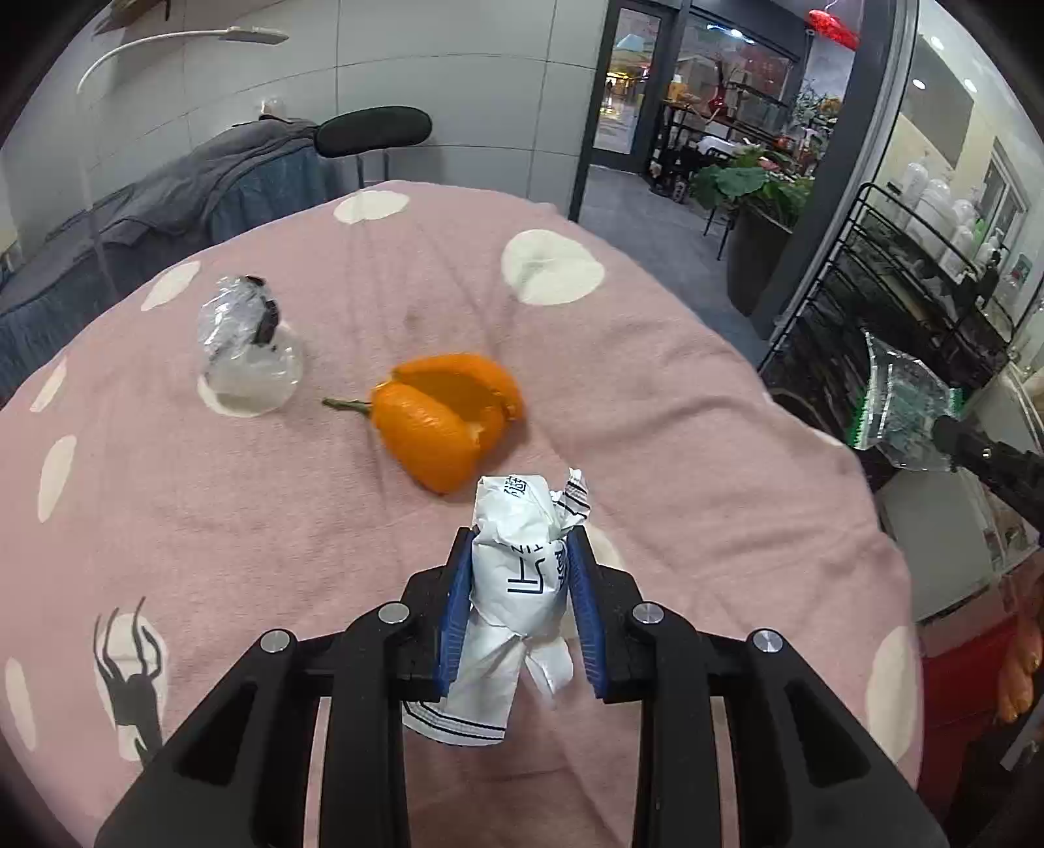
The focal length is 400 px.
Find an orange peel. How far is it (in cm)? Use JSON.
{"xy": [444, 424], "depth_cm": 17.0}
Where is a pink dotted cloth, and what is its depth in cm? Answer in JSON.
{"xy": [196, 522], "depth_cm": 13.6}
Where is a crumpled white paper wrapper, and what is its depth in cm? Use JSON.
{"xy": [519, 575], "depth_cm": 9.5}
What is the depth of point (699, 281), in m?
2.057
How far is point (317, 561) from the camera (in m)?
0.149
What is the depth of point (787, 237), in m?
1.339
